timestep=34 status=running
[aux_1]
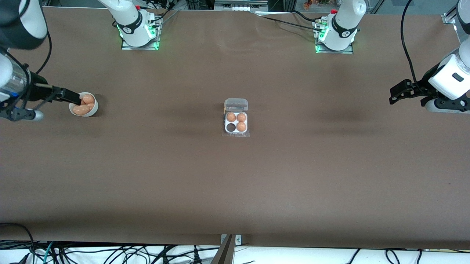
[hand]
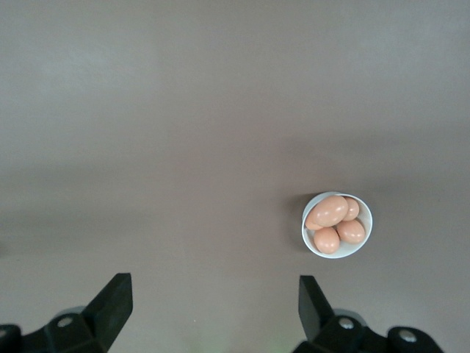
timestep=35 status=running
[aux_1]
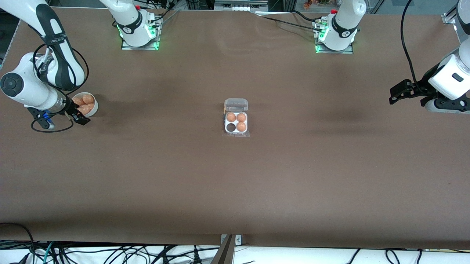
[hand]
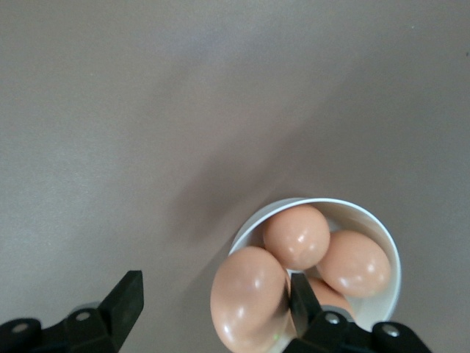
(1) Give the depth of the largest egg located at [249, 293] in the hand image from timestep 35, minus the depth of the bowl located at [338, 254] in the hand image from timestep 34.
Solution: -362 millimetres
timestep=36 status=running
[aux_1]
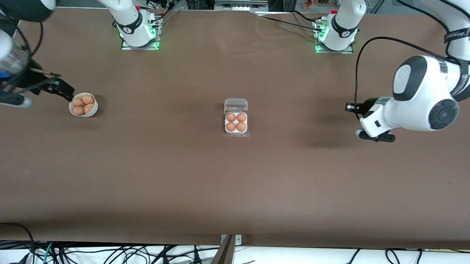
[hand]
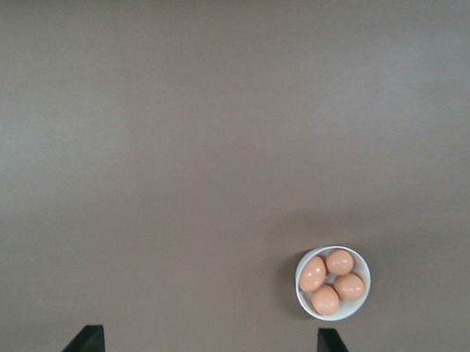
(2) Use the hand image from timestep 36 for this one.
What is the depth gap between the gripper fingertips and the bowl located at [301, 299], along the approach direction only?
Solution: 394 millimetres
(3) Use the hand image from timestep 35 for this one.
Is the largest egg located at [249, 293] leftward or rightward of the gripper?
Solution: right
